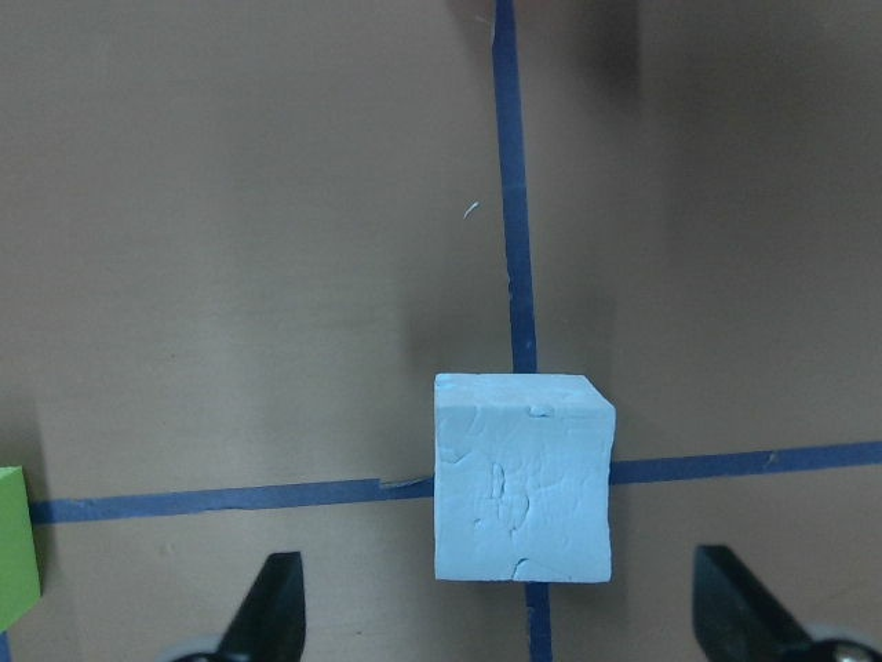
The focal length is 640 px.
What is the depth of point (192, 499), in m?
0.273
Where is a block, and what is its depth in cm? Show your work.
Position in the image: (521, 440)
Edge pixels: (436, 476), (608, 479)
Apparent span = √((608 − 436)² + (479 − 476)²) = 172 px
True span ≈ 5.6 cm
Distance from the camera = focal length × true span ÷ apparent span = 640 × 5.6 ÷ 172 = 20.8 cm
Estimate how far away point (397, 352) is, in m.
0.264
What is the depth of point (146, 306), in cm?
26.3
